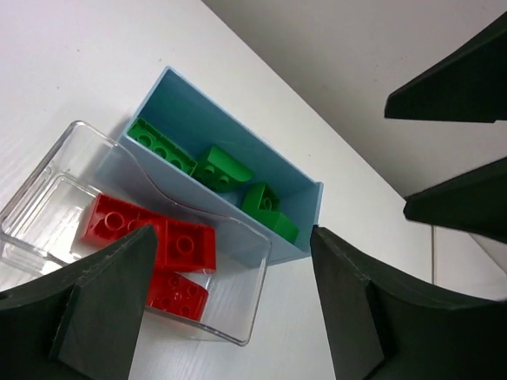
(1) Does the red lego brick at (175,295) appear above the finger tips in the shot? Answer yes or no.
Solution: no
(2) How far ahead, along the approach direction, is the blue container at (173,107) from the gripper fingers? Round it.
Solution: 15 centimeters
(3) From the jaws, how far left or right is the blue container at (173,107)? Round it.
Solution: left 5 centimeters
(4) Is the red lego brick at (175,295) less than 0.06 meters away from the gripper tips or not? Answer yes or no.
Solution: no
